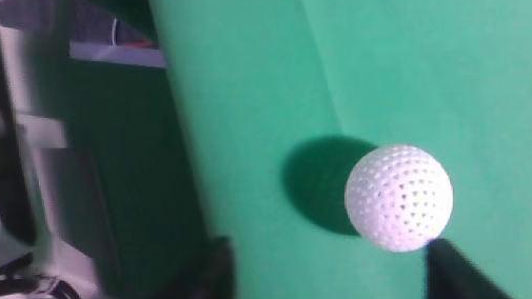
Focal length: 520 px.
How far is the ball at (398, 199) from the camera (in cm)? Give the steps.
True size: about 4.0 cm
Endpoints: (398, 144), (398, 252)
Apparent size = 252 - 144 = 108 px
Distance = focal length * true size / apparent size = 520 * 4.0 / 108 = 19.3 cm
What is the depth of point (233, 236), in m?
0.214
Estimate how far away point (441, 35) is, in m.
0.228
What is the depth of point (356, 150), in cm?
21.8
